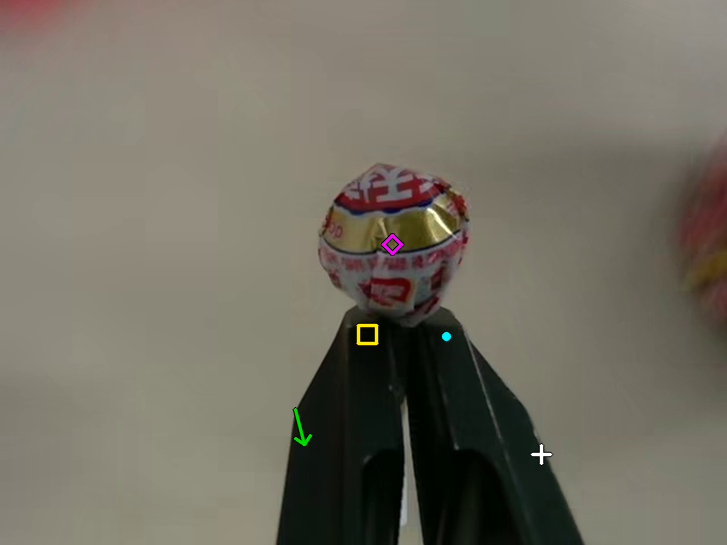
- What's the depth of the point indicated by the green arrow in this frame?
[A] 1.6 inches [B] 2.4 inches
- [B] 2.4 inches
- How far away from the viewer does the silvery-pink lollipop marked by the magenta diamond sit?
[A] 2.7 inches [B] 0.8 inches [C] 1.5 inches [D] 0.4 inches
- [A] 2.7 inches
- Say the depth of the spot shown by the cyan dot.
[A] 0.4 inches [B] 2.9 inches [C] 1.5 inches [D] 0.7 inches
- [B] 2.9 inches
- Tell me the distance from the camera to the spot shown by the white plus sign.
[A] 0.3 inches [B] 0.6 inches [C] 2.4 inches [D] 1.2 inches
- [C] 2.4 inches
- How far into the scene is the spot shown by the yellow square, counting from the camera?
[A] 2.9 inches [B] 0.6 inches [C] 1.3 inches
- [A] 2.9 inches
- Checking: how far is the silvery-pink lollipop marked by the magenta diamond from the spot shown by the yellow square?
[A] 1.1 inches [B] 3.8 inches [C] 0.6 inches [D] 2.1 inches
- [C] 0.6 inches
